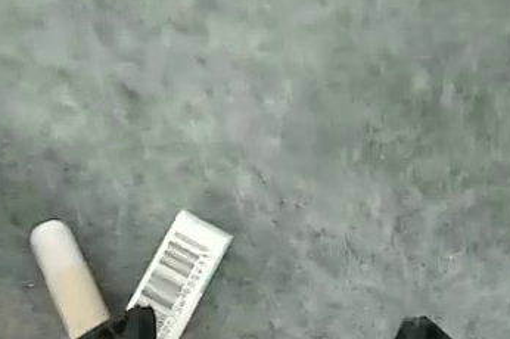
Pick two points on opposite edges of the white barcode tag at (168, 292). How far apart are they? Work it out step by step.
Actual span ≈ 1.6 cm
Edge pixels: (142, 279), (195, 307)
Apparent span = √((195 − 142)² + (307 − 279)²) = 60 px
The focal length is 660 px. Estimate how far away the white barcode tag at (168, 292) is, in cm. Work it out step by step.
Distance from the camera = focal length × actual span ÷ apparent span = 660 × 1.6 ÷ 60 = 17.6 cm
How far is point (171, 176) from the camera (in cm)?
19.1
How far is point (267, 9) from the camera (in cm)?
18.6
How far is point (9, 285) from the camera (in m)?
0.20
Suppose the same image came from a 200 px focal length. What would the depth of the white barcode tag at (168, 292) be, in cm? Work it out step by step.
Distance from the camera = focal length × actual span ÷ apparent span = 200 × 1.6 ÷ 60 = 5.3 cm
